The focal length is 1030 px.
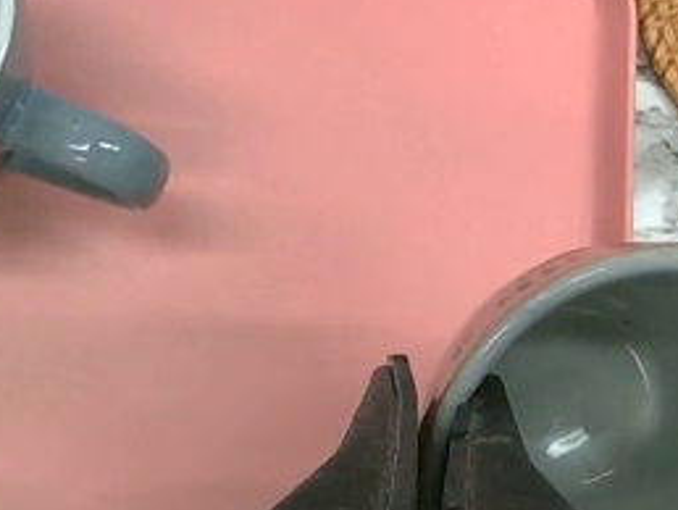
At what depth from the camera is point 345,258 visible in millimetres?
285

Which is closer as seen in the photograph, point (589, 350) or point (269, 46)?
point (589, 350)

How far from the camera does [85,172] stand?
21.4 centimetres

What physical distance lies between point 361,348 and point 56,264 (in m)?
0.081

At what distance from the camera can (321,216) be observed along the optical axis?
286 mm

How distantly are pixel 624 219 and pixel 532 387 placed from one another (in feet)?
0.435

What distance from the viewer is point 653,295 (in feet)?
0.487

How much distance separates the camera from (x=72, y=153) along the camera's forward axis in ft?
0.699

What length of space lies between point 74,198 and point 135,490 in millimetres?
77

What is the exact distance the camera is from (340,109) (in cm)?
28.9

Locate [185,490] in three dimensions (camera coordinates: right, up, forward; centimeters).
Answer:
(-3.9, -6.1, 27.5)

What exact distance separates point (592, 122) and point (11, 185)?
15.9 centimetres

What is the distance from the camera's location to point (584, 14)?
11.81 inches

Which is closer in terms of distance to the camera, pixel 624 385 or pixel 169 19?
pixel 624 385

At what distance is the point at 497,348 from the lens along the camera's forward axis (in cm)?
12.6

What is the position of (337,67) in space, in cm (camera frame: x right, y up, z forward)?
(0.0, 5.2, 29.0)

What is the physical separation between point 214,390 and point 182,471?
2.2 centimetres

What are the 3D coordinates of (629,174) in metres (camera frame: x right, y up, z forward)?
(0.083, 0.023, 0.285)

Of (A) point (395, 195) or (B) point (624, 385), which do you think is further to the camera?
(A) point (395, 195)

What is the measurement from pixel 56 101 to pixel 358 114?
0.098 meters

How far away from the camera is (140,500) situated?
27.4cm
